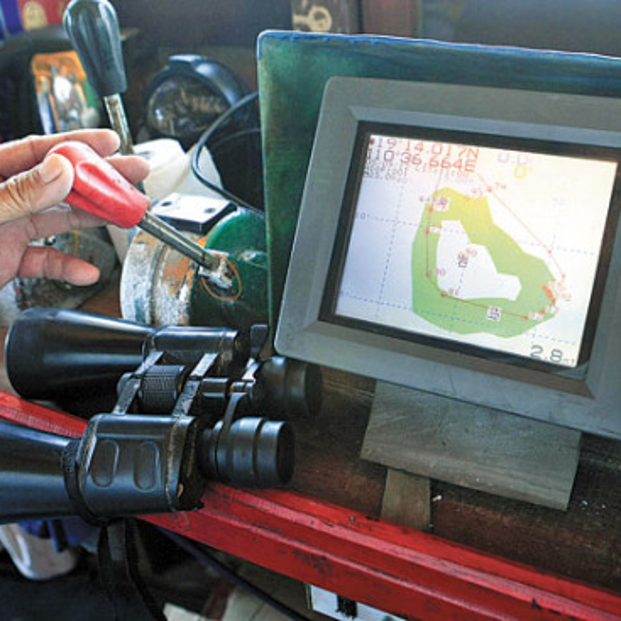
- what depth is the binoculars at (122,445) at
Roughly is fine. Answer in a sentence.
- It's 485 mm away.
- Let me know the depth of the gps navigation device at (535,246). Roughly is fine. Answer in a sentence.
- The depth is 473 mm.
